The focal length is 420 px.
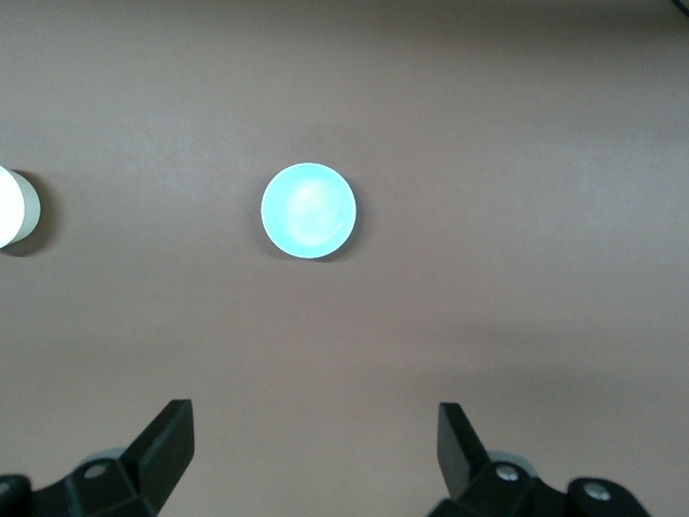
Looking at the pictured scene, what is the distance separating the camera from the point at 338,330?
1.904 ft

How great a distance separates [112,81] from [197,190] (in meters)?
0.186

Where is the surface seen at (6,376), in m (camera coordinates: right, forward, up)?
(-0.487, 0.591, -0.167)

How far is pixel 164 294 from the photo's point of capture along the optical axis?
1.906ft

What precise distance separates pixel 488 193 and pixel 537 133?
0.104 metres

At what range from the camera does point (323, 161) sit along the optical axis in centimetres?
56.5

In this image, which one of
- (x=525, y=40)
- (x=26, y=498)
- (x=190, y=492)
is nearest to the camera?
(x=26, y=498)

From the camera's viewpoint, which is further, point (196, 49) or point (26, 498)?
point (196, 49)

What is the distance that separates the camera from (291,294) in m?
0.578

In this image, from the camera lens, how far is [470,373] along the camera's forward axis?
1.907 feet

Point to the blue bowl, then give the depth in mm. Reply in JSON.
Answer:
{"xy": [309, 211], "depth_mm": 560}

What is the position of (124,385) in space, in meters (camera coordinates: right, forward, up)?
(-0.318, 0.591, -0.178)

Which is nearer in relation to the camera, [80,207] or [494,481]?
[494,481]

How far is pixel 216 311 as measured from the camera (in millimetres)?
581

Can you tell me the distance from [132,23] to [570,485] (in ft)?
2.236

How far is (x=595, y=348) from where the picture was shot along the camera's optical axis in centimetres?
57.6

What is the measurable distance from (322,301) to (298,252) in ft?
0.254

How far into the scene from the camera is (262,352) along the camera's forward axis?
584mm
